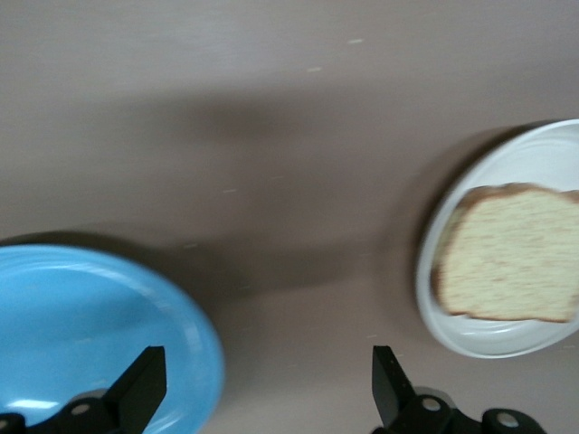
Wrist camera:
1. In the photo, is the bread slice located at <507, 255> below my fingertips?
no
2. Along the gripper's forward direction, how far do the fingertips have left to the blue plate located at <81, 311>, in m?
0.064m
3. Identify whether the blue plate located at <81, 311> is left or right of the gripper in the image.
left
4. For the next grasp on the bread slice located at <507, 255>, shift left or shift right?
right
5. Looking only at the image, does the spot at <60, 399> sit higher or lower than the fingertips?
lower
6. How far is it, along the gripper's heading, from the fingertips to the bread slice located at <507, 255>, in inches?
4.4in
